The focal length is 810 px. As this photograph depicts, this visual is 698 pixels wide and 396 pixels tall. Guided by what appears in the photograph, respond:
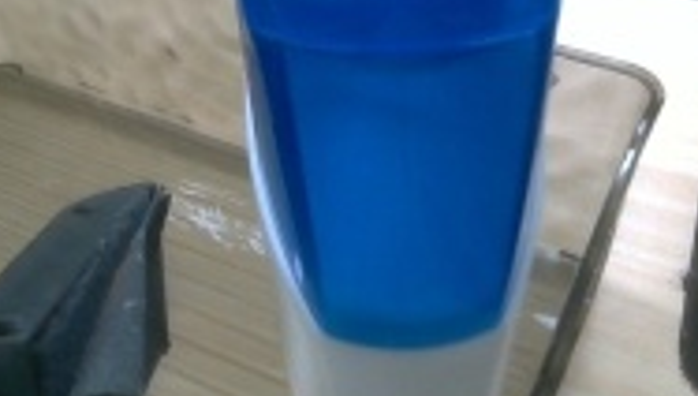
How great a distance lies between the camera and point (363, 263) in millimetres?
80

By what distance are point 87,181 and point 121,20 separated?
59 millimetres

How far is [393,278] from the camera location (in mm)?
80

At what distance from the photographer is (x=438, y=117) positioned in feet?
0.237

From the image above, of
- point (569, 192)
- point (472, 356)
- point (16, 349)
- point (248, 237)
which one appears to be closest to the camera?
point (16, 349)

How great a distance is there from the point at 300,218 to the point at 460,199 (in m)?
0.015

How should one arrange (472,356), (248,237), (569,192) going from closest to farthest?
(472,356) → (569,192) → (248,237)

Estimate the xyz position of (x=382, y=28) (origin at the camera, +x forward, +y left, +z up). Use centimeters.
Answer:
(6.9, -0.3, 1.5)

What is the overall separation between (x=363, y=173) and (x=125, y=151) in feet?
0.802

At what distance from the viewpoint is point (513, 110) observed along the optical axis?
0.073 meters

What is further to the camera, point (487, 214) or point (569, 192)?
point (569, 192)

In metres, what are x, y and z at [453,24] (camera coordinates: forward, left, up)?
(0.069, -0.009, 0.015)

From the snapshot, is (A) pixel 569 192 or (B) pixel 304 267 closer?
(B) pixel 304 267

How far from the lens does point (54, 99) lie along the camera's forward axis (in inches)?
12.82

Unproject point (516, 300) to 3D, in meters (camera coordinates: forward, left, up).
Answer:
(0.086, -0.018, -0.011)

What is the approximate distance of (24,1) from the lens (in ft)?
1.020

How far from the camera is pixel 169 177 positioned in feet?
0.965

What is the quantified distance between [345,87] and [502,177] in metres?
0.017

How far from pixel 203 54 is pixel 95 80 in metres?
0.063

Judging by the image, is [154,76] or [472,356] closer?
[472,356]

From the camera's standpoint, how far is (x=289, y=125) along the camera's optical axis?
0.074 m

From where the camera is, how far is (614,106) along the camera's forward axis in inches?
8.73
